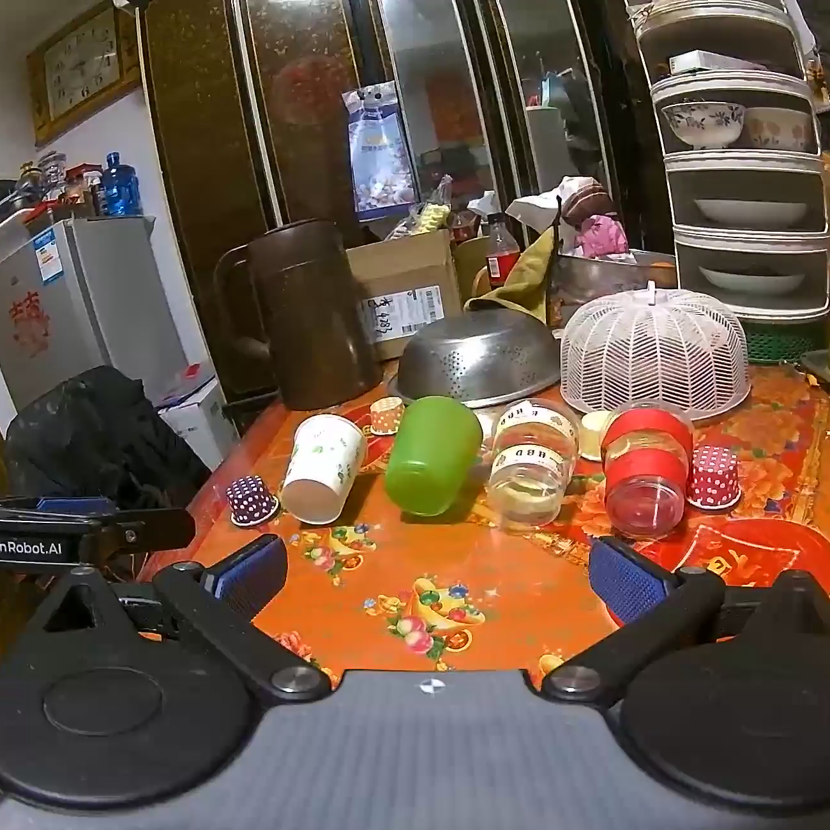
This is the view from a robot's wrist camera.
Q: Sweeping your eyes across this photo in one direction, from which side, right or left, should you start so that the white paper cup @ 329,445 is seen before the steel colander?
A) left
B) right
A: A
Q: Suppose the steel colander and the white paper cup @ 329,445 swapped positions. From the camera's view, which side of the steel colander would the white paper cup @ 329,445 sit on, left or right?
A) left
B) right
A: B
Q: Suppose you skip the green cup @ 439,436 except when it is farther from the camera than the brown jug. Do you skip the green cup @ 439,436?
A) yes
B) no
A: A
